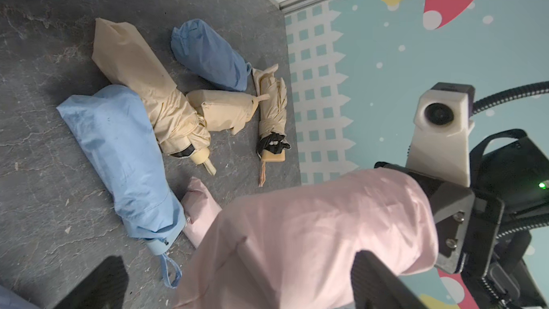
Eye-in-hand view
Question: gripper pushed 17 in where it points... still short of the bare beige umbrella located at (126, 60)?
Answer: no

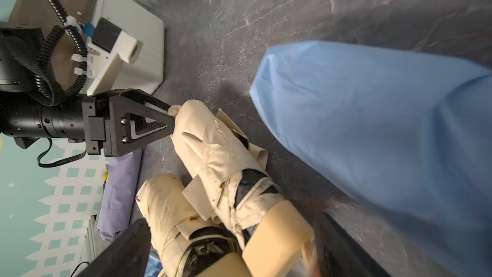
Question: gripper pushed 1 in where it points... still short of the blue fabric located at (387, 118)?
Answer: no

